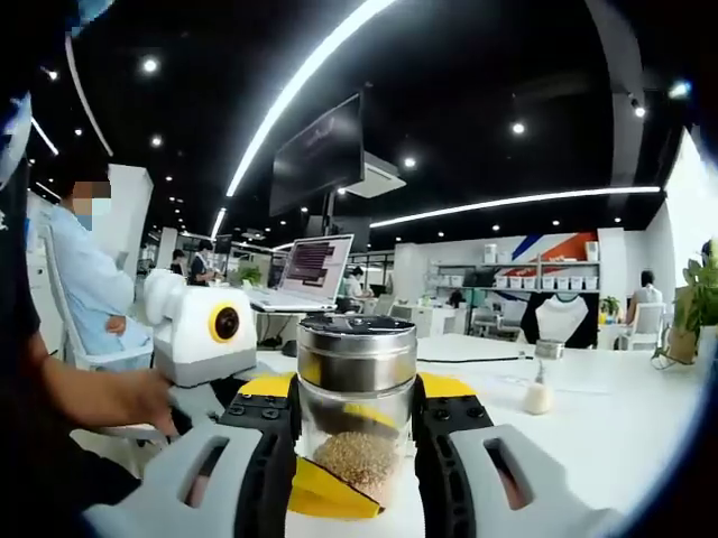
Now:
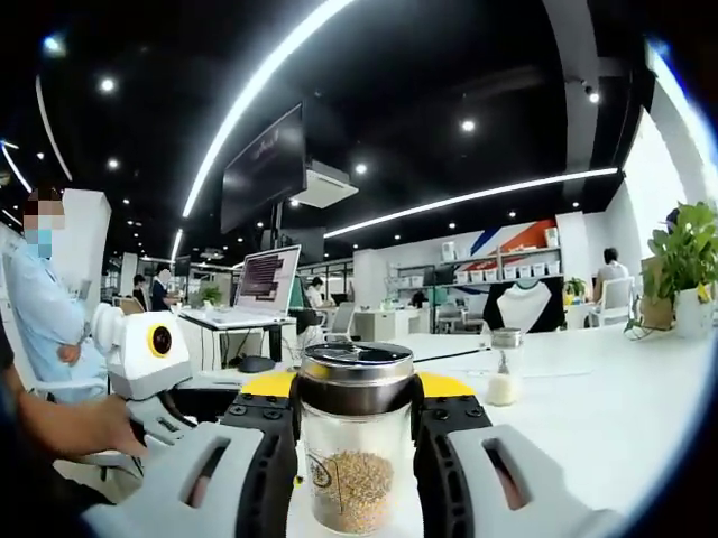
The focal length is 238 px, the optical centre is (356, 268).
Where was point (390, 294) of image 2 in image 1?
[429, 290]
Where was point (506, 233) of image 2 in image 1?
[548, 242]
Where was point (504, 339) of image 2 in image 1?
[547, 349]
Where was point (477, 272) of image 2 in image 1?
[516, 279]
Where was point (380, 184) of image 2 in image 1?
[427, 179]
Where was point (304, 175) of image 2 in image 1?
[362, 167]
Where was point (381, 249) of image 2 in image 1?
[424, 244]
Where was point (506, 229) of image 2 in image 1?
[548, 237]
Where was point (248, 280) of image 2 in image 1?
[295, 264]
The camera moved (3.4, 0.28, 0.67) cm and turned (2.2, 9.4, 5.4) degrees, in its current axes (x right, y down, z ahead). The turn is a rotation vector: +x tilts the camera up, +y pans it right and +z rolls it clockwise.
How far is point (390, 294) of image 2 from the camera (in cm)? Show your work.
In image 1: (429, 290)
Lens distortion: small
With the camera's turn undone = (429, 290) rotated by (-2.2, -9.4, -5.4) degrees = (390, 293)
Shift in y = 293 - 294 = -1 px, too small to triangulate
Depth ~ 570.9 cm
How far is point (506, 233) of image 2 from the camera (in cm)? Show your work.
In image 1: (548, 242)
Lens distortion: too large to triangulate
Depth ~ 446.8 cm
